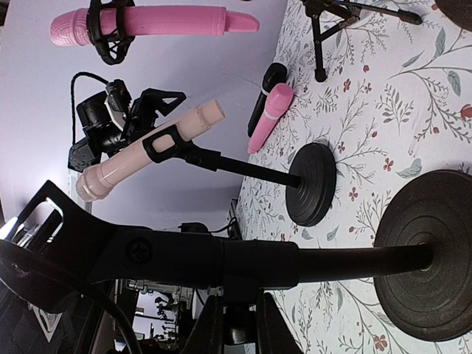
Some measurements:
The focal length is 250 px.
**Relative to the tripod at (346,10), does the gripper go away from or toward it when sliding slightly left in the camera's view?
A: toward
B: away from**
B

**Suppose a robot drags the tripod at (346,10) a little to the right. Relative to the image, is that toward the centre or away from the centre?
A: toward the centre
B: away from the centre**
B

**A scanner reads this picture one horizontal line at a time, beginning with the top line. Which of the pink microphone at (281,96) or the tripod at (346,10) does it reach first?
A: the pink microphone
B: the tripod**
B

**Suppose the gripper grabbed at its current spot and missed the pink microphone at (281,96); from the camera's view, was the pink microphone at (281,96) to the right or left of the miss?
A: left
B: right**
B

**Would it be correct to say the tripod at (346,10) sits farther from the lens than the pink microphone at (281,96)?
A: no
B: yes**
A

